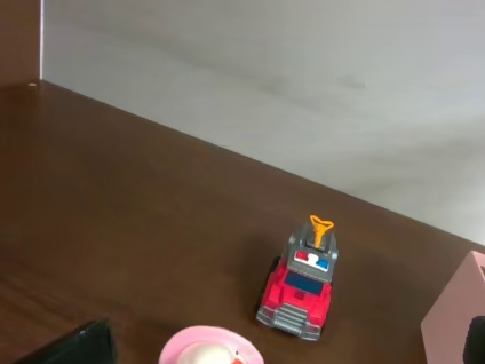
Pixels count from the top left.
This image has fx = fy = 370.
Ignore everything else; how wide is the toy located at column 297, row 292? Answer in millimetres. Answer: 53 millimetres
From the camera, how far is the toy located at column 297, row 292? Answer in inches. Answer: 12.3 inches
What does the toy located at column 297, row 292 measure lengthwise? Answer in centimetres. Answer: 10.7 centimetres
